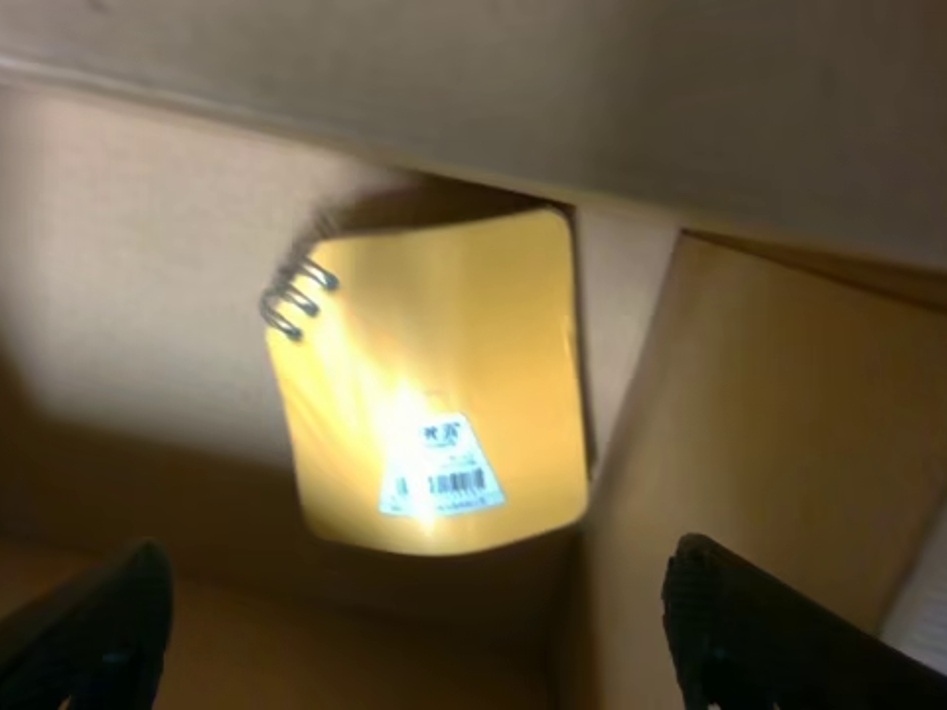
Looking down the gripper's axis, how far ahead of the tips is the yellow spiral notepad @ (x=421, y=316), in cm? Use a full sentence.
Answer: The gripper's remaining advance to be level with the yellow spiral notepad is 6.5 cm.
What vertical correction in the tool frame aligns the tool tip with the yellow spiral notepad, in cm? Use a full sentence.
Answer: Aligning the fingers with the yellow spiral notepad, as seen in the wrist camera, takes a vertical move of 1.8 cm up.
